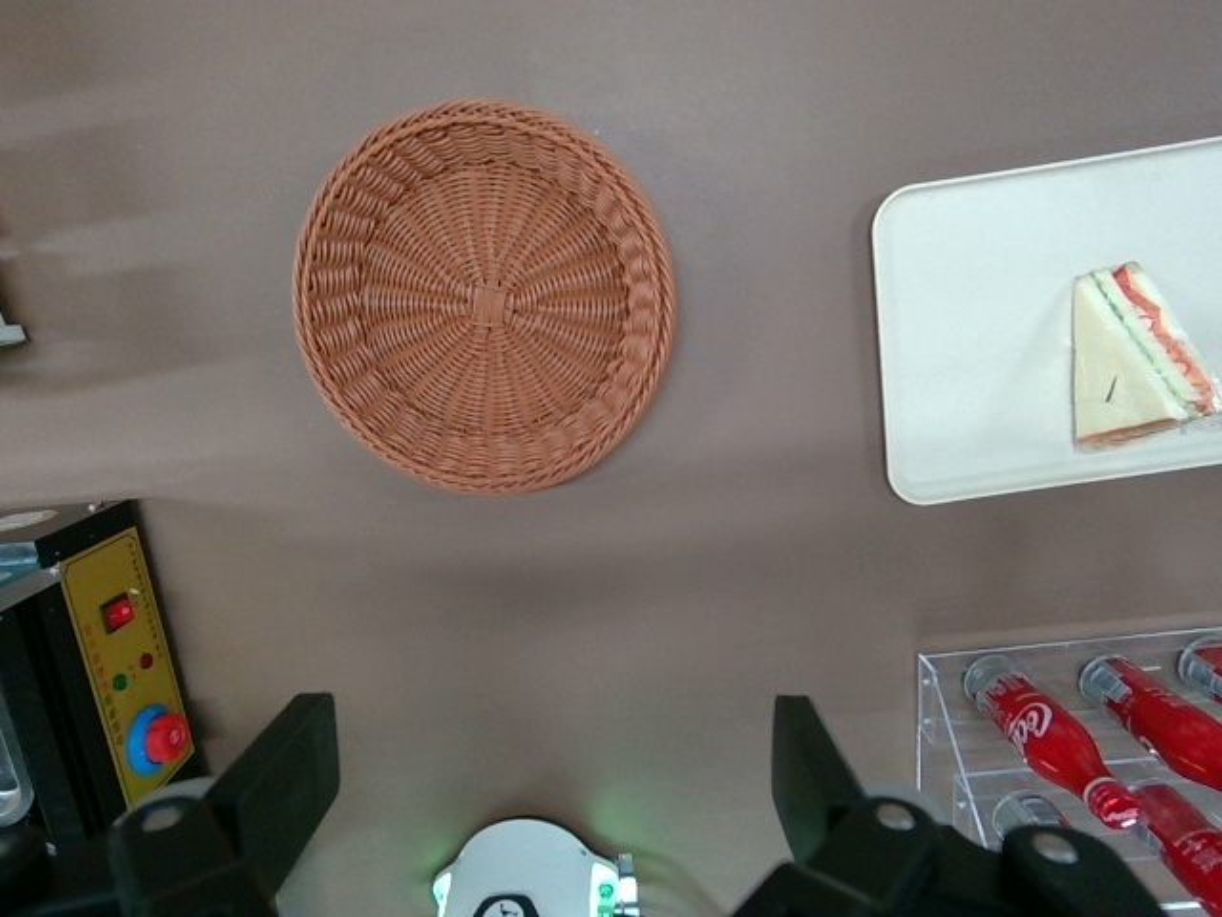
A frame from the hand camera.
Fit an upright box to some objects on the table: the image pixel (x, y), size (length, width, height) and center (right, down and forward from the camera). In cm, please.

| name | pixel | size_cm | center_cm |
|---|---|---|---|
| round wicker basket | [484, 295] | [28.4, 28.2, 5.5] | [-9.8, -12.0, 59.1] |

